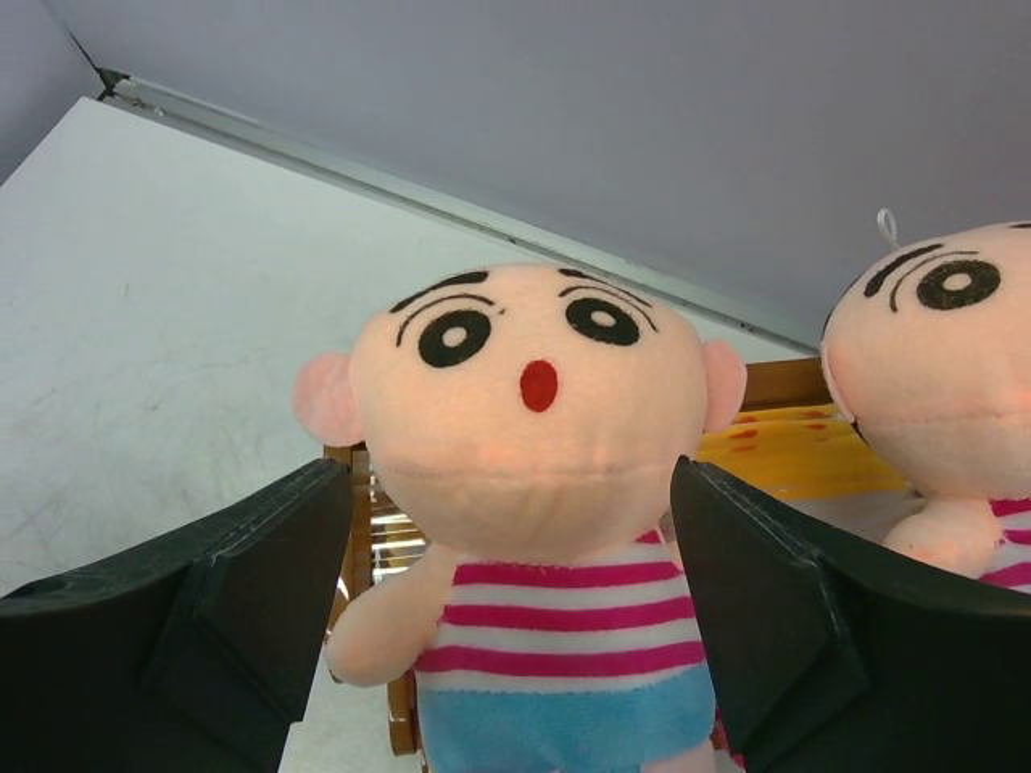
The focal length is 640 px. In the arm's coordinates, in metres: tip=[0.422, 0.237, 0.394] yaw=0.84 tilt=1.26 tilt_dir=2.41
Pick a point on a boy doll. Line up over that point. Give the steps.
Boy doll: pixel (540, 405)
Where the gripper would land: (500, 480)
Error right in the picture: about 0.010 m
Error up in the picture: about 0.019 m
Picture right, in the arm's axes = (cos(yaw), sin(yaw)) = (cos(0.84), sin(0.84)) = (0.667, 0.745)
Picture up, in the arm's axes = (-sin(yaw), cos(yaw)) = (-0.745, 0.667)
Move = error right * picture right + error up * picture up = 0.010 * (0.667, 0.745) + 0.019 * (-0.745, 0.667) = (-0.007, 0.020) m
Target = tip + move = (0.422, 0.237) + (-0.007, 0.020) = (0.415, 0.257) m
Distance to move = sqrt((-0.007)^2 + 0.020^2) = 0.021 m
Already lined up (within 0.02 m)? 0.021 >= 0.02, so no
